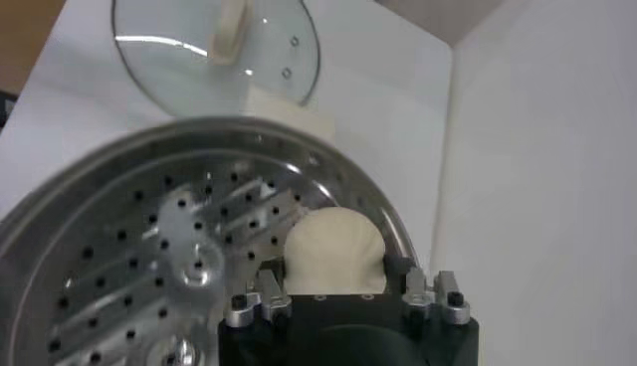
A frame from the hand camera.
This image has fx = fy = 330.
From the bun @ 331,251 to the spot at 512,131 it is 41.2 cm.
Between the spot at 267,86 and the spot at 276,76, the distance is 2.2 cm.
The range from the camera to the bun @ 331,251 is 22.5 cm.
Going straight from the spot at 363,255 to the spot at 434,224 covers 35.7 cm.
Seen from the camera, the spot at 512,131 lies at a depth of 49.8 cm.
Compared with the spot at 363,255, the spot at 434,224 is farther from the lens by 32.0 cm.
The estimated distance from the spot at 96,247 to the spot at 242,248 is 10.7 cm.
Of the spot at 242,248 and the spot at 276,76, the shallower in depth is the spot at 242,248.
